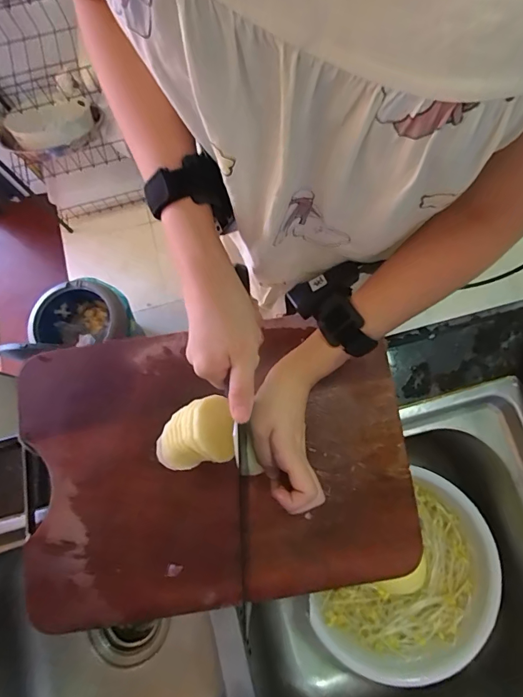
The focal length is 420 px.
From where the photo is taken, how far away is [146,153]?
325 millimetres

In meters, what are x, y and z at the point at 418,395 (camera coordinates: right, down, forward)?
(0.178, 0.053, 0.473)

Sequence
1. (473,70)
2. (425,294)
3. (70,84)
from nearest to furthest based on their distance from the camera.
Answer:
(473,70), (425,294), (70,84)

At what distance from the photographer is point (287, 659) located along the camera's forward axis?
1.904 feet

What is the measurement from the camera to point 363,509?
43.1 centimetres

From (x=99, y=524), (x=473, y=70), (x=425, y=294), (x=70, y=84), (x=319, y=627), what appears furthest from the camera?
(x=70, y=84)

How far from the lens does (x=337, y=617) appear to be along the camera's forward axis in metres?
0.548

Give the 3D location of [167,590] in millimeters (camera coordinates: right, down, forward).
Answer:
(-92, 239, 427)

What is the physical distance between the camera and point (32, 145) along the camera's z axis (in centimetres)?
108.5

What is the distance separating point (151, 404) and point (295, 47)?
0.356 meters

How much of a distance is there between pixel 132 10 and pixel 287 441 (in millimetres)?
302

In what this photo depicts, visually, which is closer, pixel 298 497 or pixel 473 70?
pixel 473 70

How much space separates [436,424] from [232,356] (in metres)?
0.296

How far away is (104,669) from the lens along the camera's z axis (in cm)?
59.3

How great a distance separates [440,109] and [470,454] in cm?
48.0

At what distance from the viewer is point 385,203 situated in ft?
0.816

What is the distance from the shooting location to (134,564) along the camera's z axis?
430 mm

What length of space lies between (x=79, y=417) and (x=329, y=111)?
0.382 m

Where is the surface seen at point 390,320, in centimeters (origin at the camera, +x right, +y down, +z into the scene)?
(10.7, -2.3, 34.4)

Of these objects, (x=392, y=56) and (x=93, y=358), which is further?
(x=93, y=358)

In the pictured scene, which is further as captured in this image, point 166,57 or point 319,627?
point 319,627

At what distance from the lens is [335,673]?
56.9 cm

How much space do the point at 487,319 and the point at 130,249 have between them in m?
1.202
